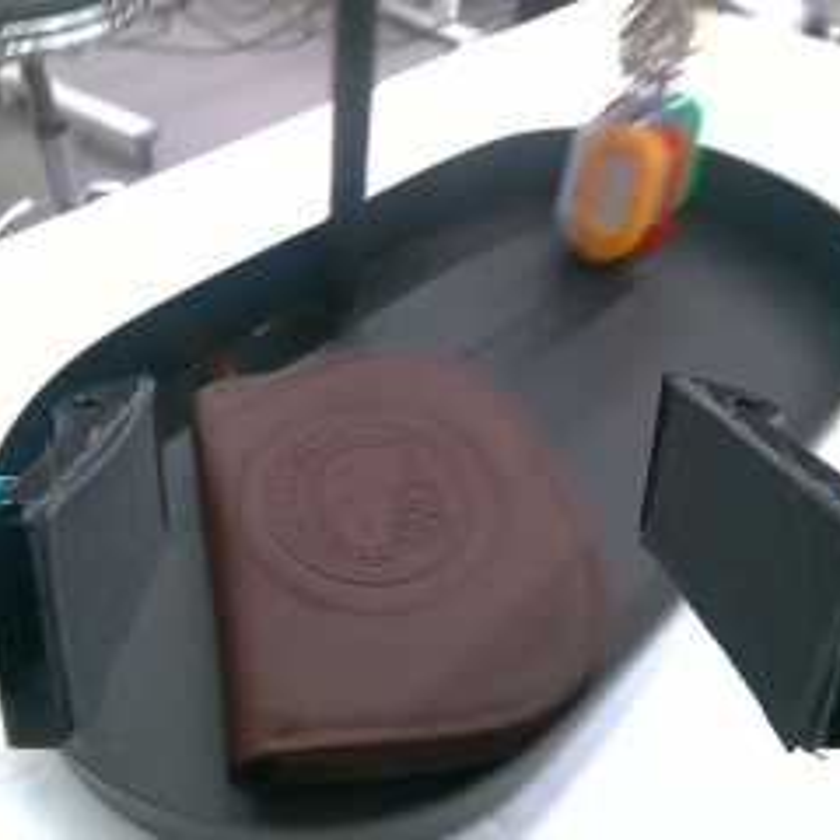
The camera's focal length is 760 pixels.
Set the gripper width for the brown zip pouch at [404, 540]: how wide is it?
8.5 centimetres

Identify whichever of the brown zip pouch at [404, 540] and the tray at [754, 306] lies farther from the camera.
The tray

